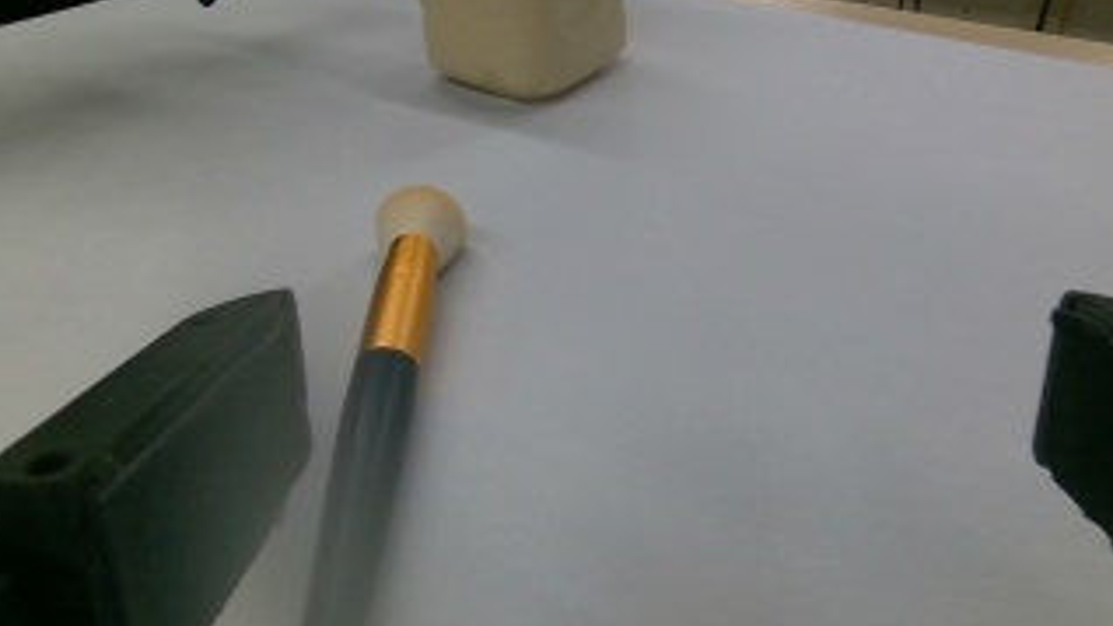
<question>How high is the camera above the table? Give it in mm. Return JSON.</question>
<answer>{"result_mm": 149}</answer>
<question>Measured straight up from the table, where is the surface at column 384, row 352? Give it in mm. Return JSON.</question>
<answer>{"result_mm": 16}</answer>
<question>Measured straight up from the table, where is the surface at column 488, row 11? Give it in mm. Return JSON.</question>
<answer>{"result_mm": 43}</answer>
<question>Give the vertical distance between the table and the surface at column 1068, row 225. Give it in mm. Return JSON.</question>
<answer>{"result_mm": 0}</answer>
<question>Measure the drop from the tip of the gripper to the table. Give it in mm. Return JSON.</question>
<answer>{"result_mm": 75}</answer>
